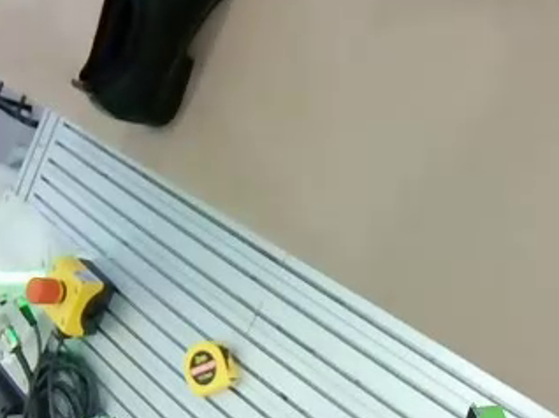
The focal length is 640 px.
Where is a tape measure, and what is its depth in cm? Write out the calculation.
Location: (210, 367)
Edges: (197, 344), (219, 390)
Size in the image = √((219 − 197)² + (390 − 344)²) = 51 px
Real size ≈ 5.9 cm
Depth = focal length × real size ÷ size in the image = 640 × 5.9 ÷ 51 = 74.0 cm
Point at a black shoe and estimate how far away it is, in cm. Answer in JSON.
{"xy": [160, 2], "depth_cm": 52.4}
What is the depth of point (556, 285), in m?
0.396
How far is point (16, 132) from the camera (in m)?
2.363
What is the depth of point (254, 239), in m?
0.706
